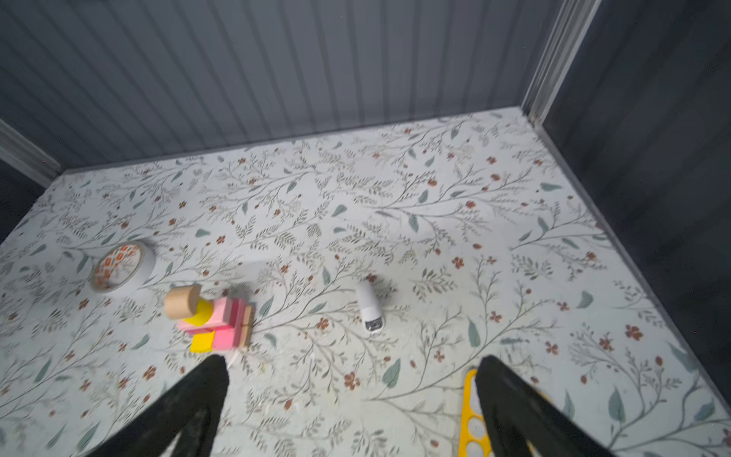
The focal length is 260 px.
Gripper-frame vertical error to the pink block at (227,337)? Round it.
Down: 19 cm.
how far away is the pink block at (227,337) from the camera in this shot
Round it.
33 cm.
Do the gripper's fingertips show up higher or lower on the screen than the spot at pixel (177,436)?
Higher.
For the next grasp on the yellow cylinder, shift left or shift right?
Left.
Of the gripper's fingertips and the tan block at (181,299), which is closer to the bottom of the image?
The gripper's fingertips.
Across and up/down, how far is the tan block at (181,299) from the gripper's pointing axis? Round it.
Left: 19 cm, down: 11 cm.
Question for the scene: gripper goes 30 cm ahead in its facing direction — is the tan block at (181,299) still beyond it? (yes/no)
No.
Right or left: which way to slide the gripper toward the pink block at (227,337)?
Left.
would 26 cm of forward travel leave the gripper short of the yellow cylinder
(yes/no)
No.
